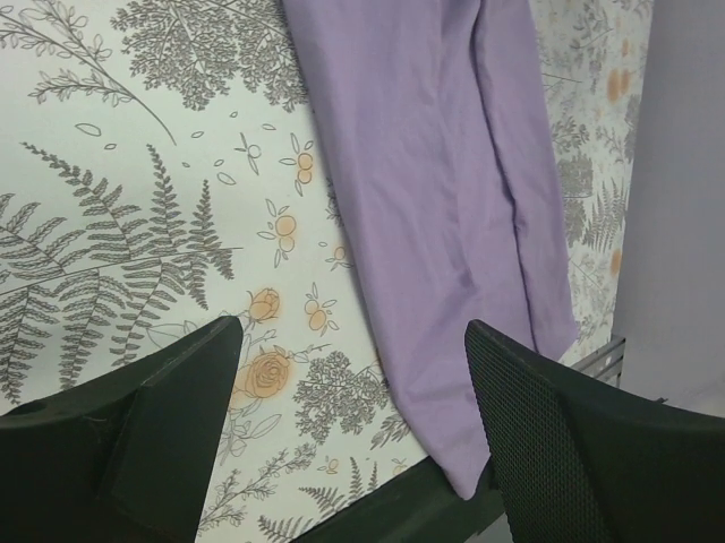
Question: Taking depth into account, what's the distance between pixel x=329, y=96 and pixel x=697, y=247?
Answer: 0.61m.

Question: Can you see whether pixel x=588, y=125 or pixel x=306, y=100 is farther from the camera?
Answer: Pixel x=588, y=125.

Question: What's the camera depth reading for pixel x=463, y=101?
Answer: 0.32m.

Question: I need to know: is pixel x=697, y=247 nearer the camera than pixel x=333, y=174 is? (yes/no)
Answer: No.

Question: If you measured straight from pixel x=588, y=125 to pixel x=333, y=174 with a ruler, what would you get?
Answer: 0.38m.

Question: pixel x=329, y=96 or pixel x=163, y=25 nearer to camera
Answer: Pixel x=163, y=25.

